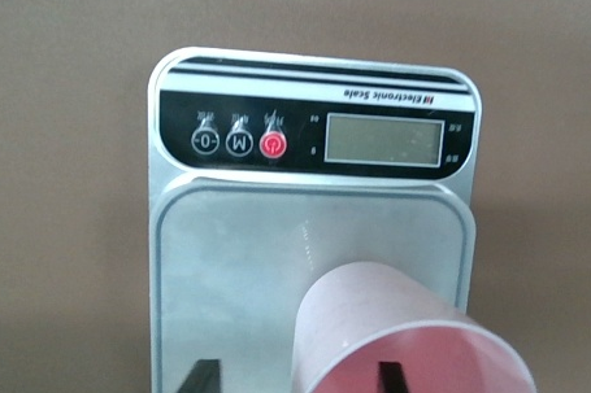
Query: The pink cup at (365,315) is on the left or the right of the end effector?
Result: right
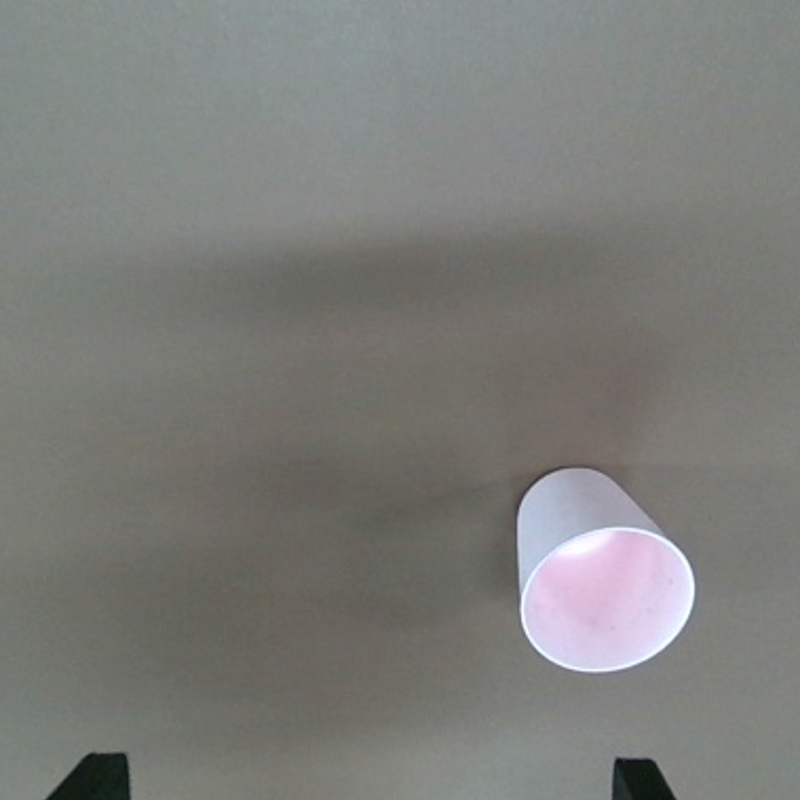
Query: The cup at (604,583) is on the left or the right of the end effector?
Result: right
